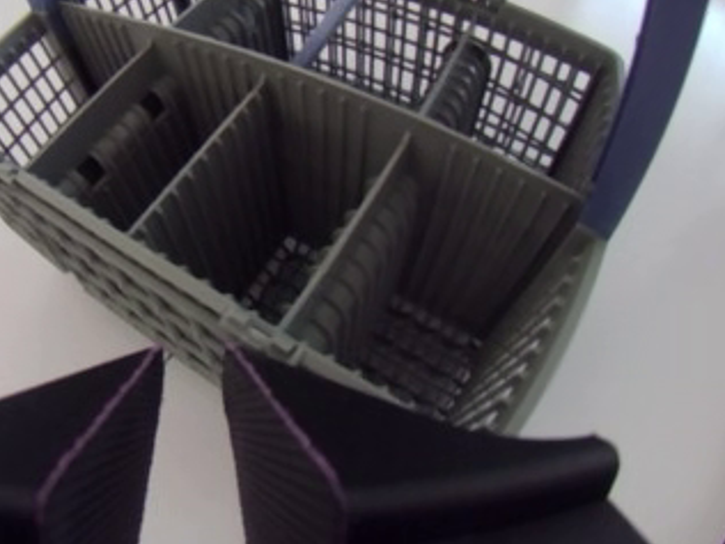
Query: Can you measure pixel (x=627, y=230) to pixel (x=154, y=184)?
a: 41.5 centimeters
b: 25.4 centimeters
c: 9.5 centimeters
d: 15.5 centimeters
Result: b
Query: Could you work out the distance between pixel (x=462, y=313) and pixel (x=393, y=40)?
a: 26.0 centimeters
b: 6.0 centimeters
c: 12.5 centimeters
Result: c
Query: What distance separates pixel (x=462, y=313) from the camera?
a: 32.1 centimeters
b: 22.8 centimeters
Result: b
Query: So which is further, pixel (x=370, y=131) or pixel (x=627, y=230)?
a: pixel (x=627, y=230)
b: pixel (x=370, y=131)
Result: a
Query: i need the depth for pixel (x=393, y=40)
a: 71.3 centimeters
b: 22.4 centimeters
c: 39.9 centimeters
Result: b
